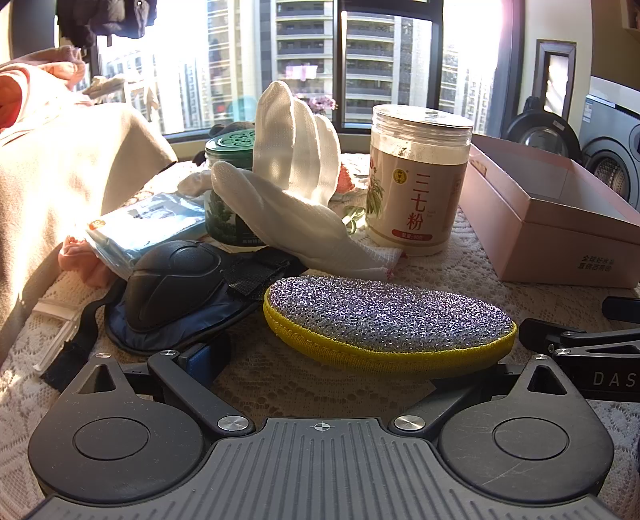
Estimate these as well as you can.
Prompt: From where the camera sits, does the spot at pixel <288, 115> lie nearer than the spot at pixel <433, 252>? Return a boolean.
Response: true

Prompt: Which is further into the scene, the spot at pixel <321, 211> or the spot at pixel <217, 327>?
Response: the spot at pixel <321, 211>

Prompt: Quick check: how far is the spot at pixel <363, 255> from the spot at pixel <457, 475>?
Response: 0.149 m

Prompt: From the camera's point of view, which is nearer: the spot at pixel <457, 475> or the spot at pixel <363, 255>?
Response: the spot at pixel <457, 475>

Prompt: How far away does the spot at pixel <127, 234> sit from the point where this was shot?
Response: 0.187 m

Prompt: Let me check the distance from the spot at pixel <288, 115> to the spot at pixel <127, 234>.
Response: 0.142 m

Prompt: The spot at pixel <321, 211> to the spot at pixel <433, 252>, how far?
Response: 0.095 m

